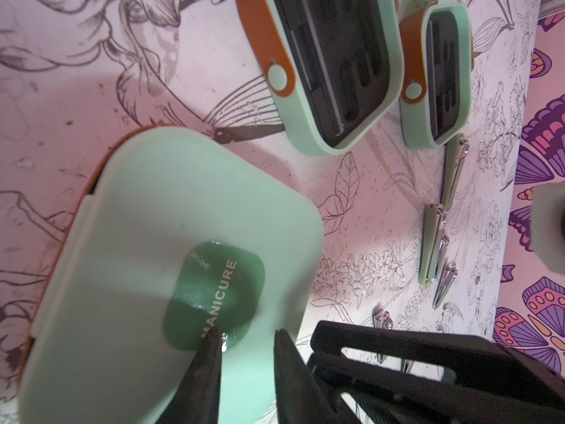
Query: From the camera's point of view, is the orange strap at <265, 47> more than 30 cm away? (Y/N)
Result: N
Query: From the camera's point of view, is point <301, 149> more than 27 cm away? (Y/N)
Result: N
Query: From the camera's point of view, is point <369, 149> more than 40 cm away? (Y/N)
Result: N
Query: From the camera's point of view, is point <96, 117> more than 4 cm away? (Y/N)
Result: Y
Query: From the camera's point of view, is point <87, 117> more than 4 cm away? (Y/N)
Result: Y
